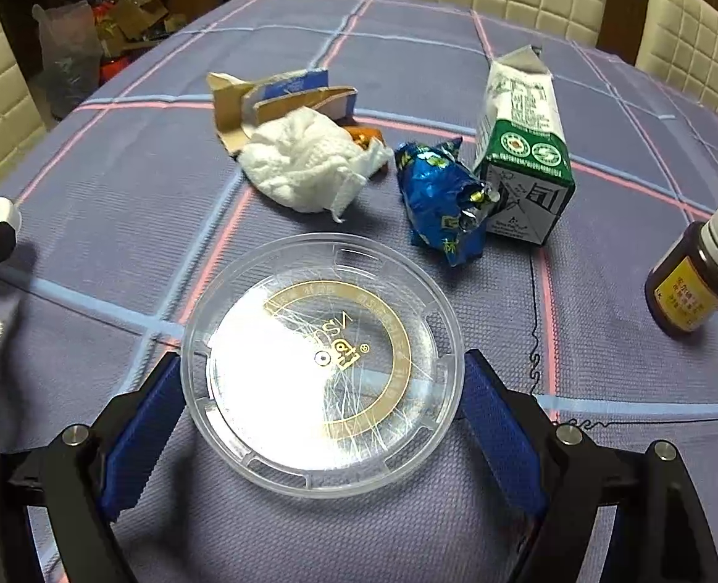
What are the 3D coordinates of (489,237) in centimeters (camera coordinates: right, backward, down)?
(6.4, -17.6, -2.5)

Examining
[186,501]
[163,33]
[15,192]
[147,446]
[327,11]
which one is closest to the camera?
[147,446]

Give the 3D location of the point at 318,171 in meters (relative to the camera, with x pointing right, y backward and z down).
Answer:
(-0.015, -0.141, -0.046)

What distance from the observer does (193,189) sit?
182 millimetres

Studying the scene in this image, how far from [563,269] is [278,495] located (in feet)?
0.52

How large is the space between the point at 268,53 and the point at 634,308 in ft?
1.11

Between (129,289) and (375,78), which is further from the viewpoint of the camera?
(375,78)

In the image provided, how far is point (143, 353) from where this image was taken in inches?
5.16

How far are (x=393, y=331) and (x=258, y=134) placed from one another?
121mm

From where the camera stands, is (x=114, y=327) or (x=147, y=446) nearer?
(x=147, y=446)

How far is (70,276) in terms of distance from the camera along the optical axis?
14.6cm

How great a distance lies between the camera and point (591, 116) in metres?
0.27

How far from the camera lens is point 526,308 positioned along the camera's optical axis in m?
0.15

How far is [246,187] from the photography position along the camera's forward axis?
0.18 m

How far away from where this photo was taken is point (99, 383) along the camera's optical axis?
0.398ft

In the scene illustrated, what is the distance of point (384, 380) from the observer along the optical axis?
0.12m

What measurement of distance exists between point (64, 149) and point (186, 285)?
0.591ft
